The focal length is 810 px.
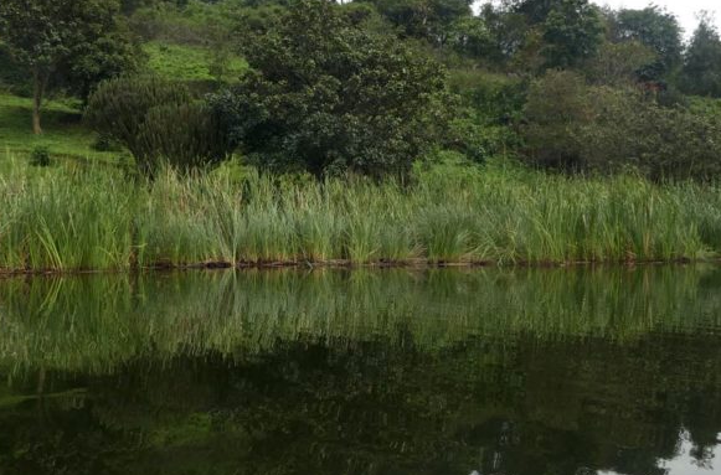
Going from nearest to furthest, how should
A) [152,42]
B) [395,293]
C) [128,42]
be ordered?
[395,293] → [128,42] → [152,42]

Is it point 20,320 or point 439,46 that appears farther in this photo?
point 439,46

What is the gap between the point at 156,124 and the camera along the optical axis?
63.1ft

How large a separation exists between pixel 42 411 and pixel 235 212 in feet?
27.6

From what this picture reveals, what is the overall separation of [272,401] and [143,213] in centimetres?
823

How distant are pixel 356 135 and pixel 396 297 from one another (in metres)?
10.00

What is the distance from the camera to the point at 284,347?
18.1 ft

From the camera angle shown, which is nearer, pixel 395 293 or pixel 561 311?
pixel 561 311

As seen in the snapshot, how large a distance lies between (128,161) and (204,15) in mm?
26029

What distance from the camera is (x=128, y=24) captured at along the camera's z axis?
107 ft

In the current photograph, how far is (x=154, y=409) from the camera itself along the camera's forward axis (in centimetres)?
385

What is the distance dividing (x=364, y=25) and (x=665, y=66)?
1257 inches

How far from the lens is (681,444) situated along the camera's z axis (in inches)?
135

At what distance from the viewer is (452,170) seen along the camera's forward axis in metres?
28.3

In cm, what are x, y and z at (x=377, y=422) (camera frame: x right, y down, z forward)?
(8, 82, 361)

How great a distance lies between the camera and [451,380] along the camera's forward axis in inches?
177

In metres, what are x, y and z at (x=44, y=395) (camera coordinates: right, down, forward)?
(-1.62, 0.81, 4.18)

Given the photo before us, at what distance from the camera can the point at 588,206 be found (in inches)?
536

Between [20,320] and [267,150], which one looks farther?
[267,150]

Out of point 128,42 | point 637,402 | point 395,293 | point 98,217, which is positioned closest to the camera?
point 637,402

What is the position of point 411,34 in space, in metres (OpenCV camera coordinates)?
(2.67, -10.68, 42.10)

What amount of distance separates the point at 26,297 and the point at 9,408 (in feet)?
16.4

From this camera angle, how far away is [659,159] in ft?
76.3
